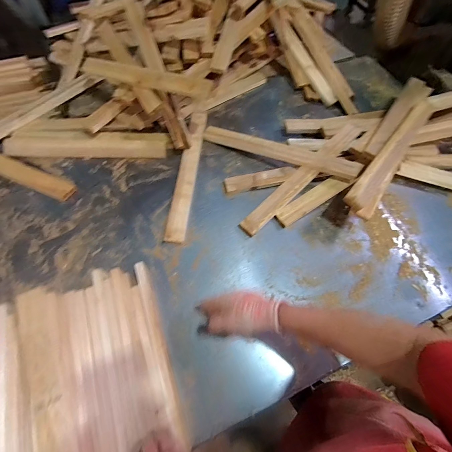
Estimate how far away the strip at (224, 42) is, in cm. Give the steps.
Endpoints: (234, 20), (216, 72)
Physical span ≈ 18.6 cm
Span in pixels = sqrt((234 - 216)^2 + (72 - 20)^2) = 55 px
Focal length ≈ 240 px
Distance from the camera = focal length * physical span / span in pixels = 240 * 18.6 / 55 = 81.2 cm
